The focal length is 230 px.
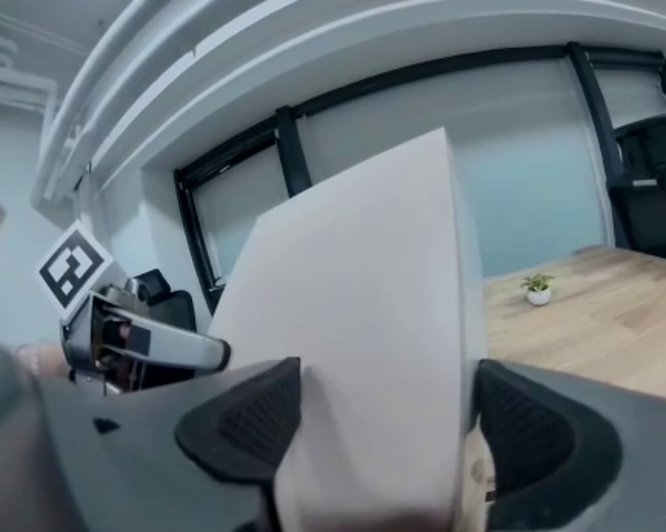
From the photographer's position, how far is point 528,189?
33.21 inches

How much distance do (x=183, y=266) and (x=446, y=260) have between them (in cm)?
173.2

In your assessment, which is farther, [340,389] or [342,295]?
[342,295]

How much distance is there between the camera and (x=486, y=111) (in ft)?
2.739

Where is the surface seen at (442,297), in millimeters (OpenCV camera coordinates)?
(39, 12, 78)

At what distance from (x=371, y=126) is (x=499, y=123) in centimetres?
66.0

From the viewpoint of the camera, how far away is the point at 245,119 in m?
1.133

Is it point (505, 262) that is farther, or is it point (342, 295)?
point (505, 262)

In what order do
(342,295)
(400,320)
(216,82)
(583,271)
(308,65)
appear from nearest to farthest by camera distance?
(400,320) < (342,295) < (583,271) < (308,65) < (216,82)

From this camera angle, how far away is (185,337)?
15.1 centimetres

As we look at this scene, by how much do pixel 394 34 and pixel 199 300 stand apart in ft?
5.982

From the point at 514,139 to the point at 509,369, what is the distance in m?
1.290

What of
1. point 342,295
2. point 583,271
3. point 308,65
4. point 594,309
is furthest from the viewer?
point 308,65

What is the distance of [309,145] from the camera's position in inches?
47.31

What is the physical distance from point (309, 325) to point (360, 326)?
0.028 meters

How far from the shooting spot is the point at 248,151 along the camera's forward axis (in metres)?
1.267

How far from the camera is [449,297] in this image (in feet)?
0.251

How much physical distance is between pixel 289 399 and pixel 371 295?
53 millimetres

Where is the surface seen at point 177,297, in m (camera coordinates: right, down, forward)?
(-0.867, 0.181, 1.231)

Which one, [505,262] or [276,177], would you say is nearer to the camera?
[505,262]

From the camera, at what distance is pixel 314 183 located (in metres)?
1.247

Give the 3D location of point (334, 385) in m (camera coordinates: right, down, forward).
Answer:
(-0.001, 0.048, 0.089)

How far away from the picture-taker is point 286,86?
92.7 cm
